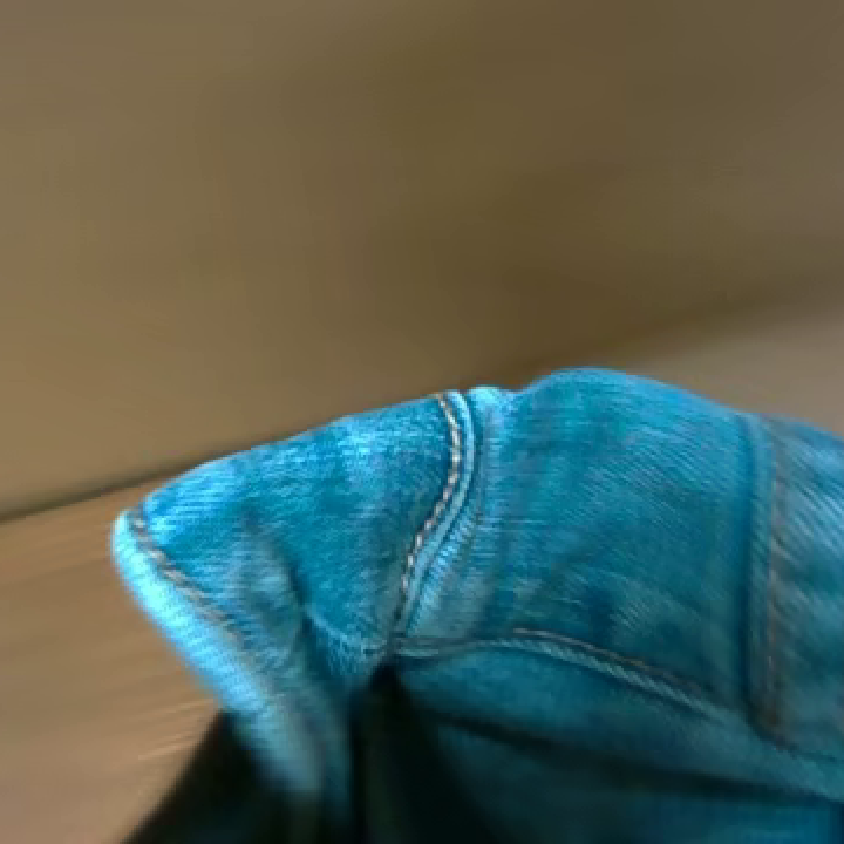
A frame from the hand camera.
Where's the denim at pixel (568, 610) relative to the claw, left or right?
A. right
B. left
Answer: A
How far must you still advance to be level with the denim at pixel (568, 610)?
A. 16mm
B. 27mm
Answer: B
